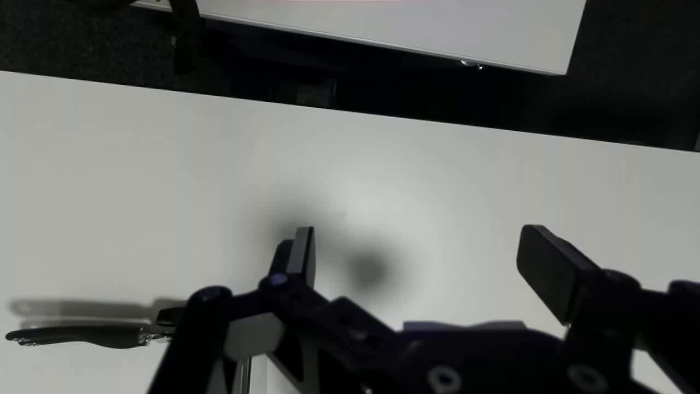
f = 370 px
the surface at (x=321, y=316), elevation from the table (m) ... 0.35
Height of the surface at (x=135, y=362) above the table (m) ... 0.00
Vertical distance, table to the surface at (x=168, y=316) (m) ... 0.02
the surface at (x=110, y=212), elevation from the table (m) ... 0.00
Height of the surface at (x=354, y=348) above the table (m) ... 0.36
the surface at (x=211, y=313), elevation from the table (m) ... 0.33
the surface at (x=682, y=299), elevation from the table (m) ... 0.35
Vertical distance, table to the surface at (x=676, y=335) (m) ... 0.35
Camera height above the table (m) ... 0.43
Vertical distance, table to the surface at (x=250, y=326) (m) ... 0.33
